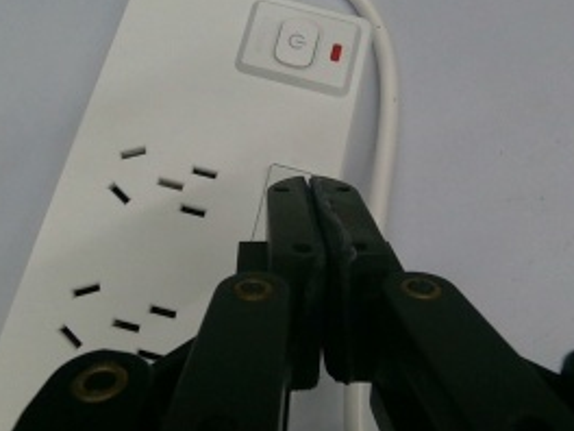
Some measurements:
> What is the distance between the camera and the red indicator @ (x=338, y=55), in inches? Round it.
6 in
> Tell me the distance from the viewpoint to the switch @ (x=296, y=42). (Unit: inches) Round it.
6 in
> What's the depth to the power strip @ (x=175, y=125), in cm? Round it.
15 cm
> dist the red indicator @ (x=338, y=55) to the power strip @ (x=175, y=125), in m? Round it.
0.06 m
